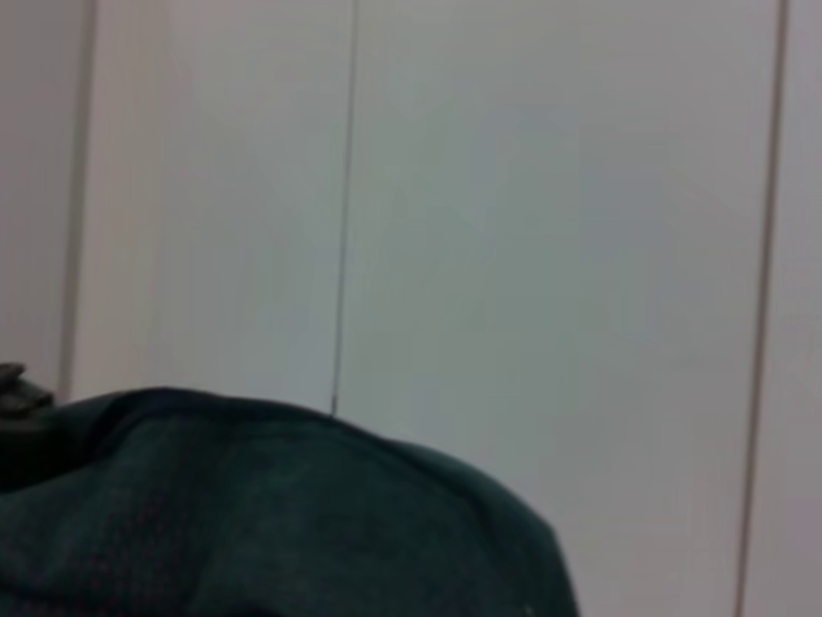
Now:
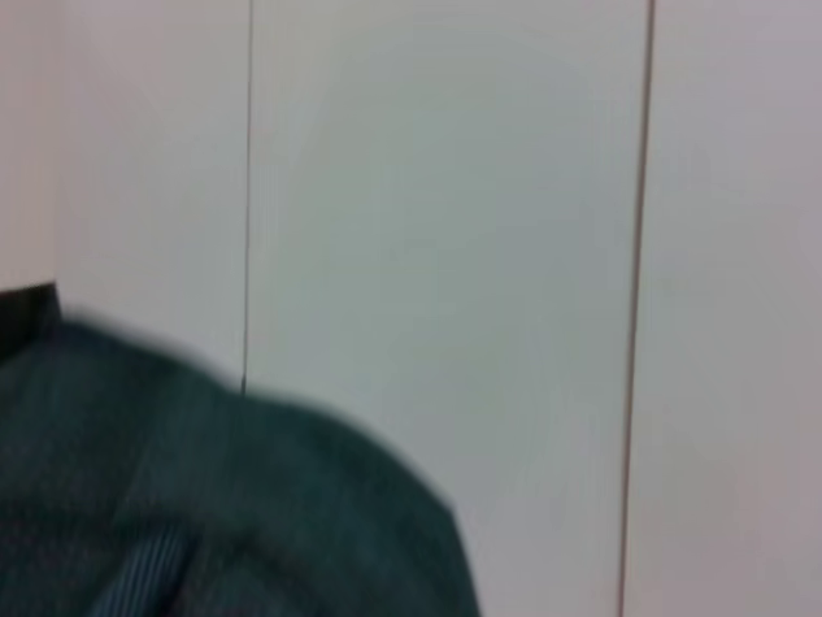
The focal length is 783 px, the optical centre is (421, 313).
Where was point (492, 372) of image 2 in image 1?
[604, 404]
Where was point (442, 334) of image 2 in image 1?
[550, 360]
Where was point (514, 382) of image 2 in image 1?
[628, 417]
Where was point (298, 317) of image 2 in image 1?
[399, 332]
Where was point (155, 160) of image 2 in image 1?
[266, 167]
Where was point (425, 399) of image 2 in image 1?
[529, 426]
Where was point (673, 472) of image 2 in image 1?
[806, 529]
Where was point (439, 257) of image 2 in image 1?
[552, 280]
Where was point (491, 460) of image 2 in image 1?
[598, 497]
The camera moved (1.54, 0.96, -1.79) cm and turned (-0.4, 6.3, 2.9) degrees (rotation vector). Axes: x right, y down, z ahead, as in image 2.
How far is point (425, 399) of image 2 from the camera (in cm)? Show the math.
In image 1: (529, 426)
Lens distortion: small
Without the rotation = (529, 426) rotated by (0.4, -6.3, -2.9) degrees = (448, 416)
Parallax in x = 448 - 425 = 23 px
Pixels from centre = 448 - 421 = 27 px
Depth = (focal length · move right - pixels from centre · move ahead) / parallax = (783 · 1.54 - 27 · (-1.79)) / 23 = (1205.82 - (-48.33)) / 23 = 1254.15 / 23 = 54.5 cm
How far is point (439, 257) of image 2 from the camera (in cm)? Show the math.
In image 1: (552, 280)
Lens distortion: small
Without the rotation = (552, 280) rotated by (0.4, -6.3, -2.9) degrees = (463, 271)
Parallax in x = 463 - 439 = 24 px
Pixels from centre = 463 - 421 = 42 px
Depth = (focal length · move right - pixels from centre · move ahead) / parallax = (783 · 1.54 - 42 · (-1.79)) / 24 = (1205.82 - (-75.18)) / 24 = 1281 / 24 = 53.4 cm
